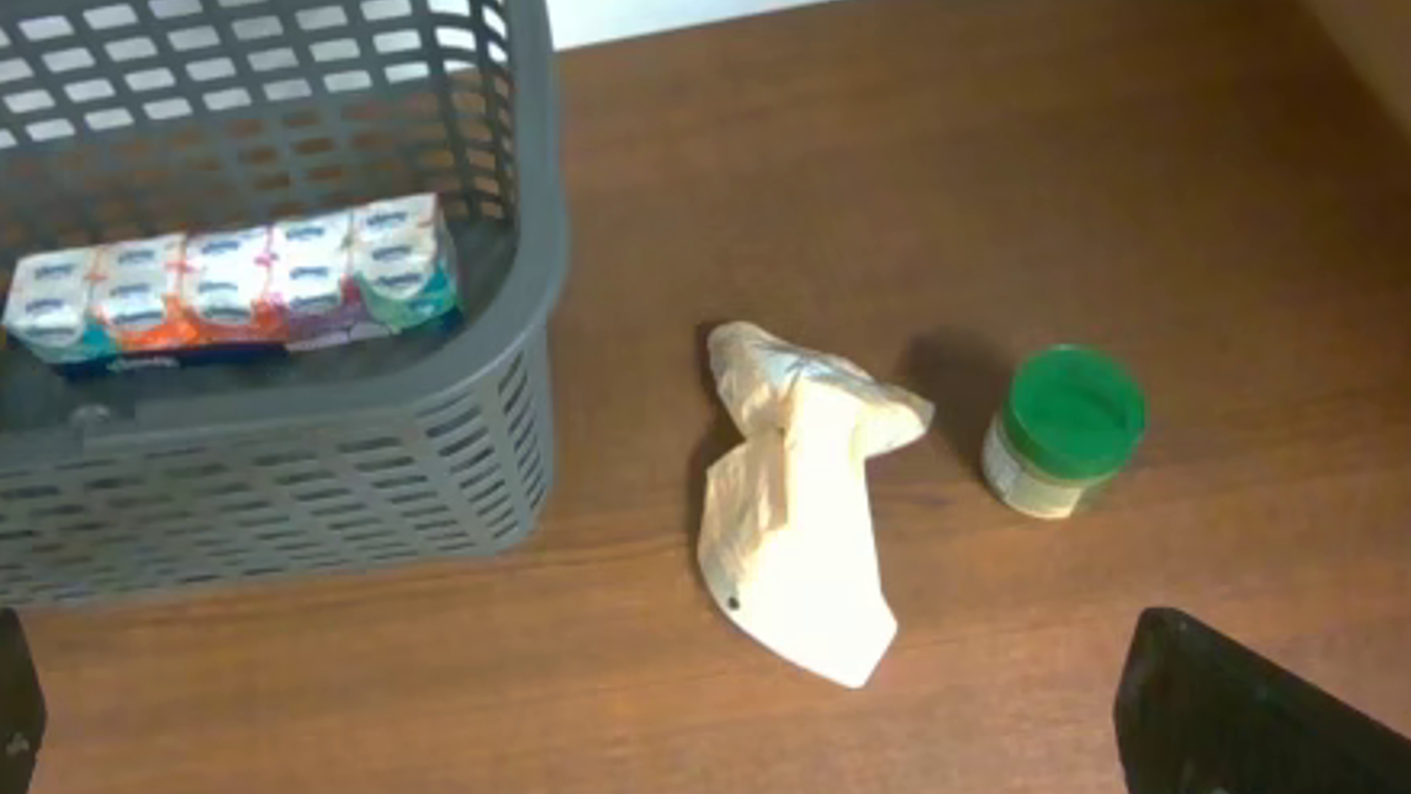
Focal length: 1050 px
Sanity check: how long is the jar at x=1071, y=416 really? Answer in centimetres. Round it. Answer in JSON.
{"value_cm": 10}
